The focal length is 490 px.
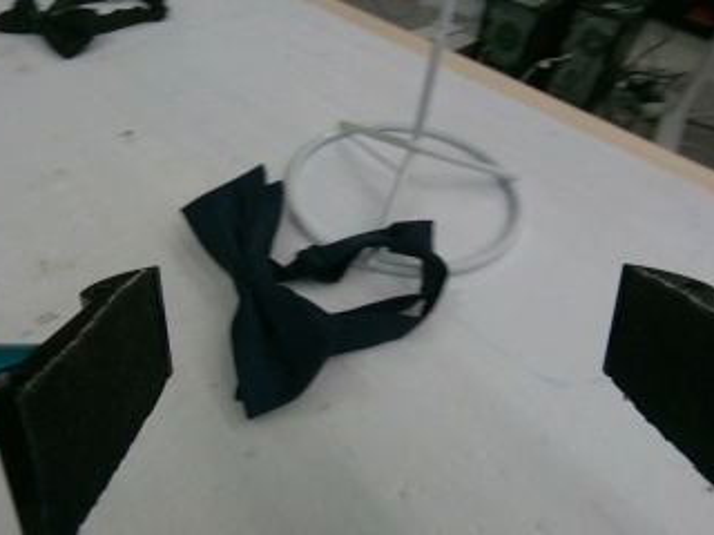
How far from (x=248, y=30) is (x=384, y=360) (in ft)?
1.13

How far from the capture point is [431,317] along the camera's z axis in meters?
0.23

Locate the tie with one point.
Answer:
(293,319)

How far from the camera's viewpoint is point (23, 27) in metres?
0.38

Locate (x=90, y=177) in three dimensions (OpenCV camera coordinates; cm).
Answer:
(-15.4, -5.2, 27.1)

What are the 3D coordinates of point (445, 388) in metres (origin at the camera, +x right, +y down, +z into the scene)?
(0.036, 0.050, 0.203)

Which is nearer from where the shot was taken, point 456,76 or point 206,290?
point 206,290

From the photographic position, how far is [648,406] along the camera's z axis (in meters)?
0.09

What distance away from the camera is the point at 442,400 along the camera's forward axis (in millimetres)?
200

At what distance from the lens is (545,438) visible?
0.19m

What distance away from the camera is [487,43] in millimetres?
1471

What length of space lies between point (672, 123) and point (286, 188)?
1.65 meters

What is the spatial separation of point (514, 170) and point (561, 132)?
2.90 inches

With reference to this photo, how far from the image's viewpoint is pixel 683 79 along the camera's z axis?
179.8cm

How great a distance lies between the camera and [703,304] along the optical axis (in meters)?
0.08

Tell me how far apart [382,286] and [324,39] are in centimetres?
28.2

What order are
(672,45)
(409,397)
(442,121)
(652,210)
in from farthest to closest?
(672,45) > (442,121) > (652,210) > (409,397)

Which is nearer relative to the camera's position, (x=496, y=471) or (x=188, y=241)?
(x=496, y=471)
